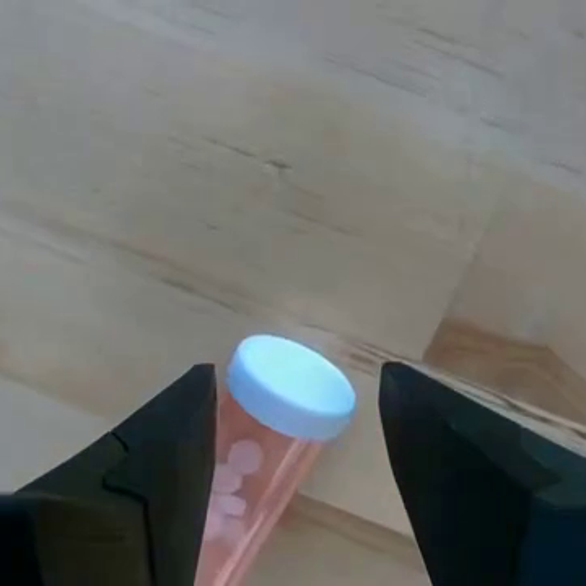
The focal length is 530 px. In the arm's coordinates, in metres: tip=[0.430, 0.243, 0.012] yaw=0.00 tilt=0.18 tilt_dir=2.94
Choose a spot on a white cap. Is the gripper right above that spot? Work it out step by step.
White cap: pixel (290, 386)
Spot straight below the gripper: (307, 381)
Error right in the picture: about -0.003 m
Error up in the picture: about -0.001 m
Picture right, in the arm's axes = (cos(yaw), sin(yaw)) = (cos(0.00), sin(0.00)) = (1.000, 0.000)
Picture up, in the arm's axes = (-sin(yaw), cos(yaw)) = (0.000, 1.000)
Move = error right * picture right + error up * picture up = -0.003 * (1.000, 0.000) + (-0.001) * (0.000, 1.000) = (-0.003, -0.001) m
Goal = tip + move = (0.430, 0.243) + (-0.003, -0.001) = (0.427, 0.242) m
Distance to move = sqrt((-0.003)^2 + (-0.001)^2) = 0.003 m
Lined up (within 0.02 m)? 0.003 < 0.02, so yes
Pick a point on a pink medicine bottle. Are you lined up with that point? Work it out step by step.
Pink medicine bottle: pixel (271, 440)
Spot straight below the gripper: (307, 381)
Error right in the picture: about -0.008 m
Error up in the picture: about -0.017 m
Picture right, in the arm's axes = (cos(yaw), sin(yaw)) = (cos(0.00), sin(0.00)) = (1.000, 0.000)
Picture up, in the arm's axes = (-sin(yaw), cos(yaw)) = (0.000, 1.000)
Move = error right * picture right + error up * picture up = -0.008 * (1.000, 0.000) + (-0.017) * (0.000, 1.000) = (-0.008, -0.017) m
Goal = tip + move = (0.430, 0.243) + (-0.008, -0.017) = (0.422, 0.226) m
Distance to move = sqrt((-0.008)^2 + (-0.017)^2) = 0.019 m
Lined up (within 0.02 m)? 0.019 < 0.02, so yes
